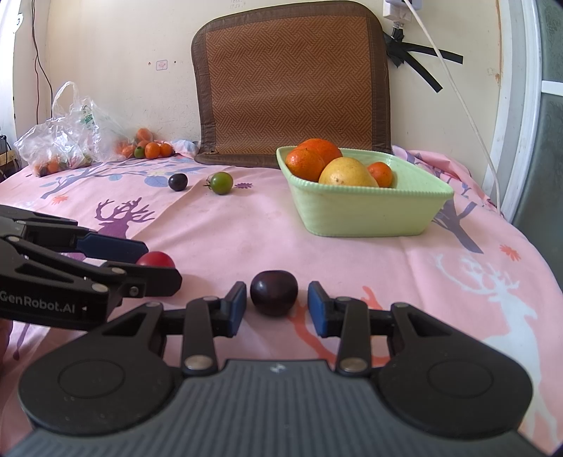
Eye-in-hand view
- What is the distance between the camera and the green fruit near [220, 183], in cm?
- 31.2 cm
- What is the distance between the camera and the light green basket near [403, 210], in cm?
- 21.4 cm
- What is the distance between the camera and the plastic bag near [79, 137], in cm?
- 47.1 cm
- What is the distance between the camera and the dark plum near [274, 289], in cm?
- 14.5 cm
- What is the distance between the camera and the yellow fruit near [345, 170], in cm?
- 22.2 cm
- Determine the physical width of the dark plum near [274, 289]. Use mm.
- 27 mm
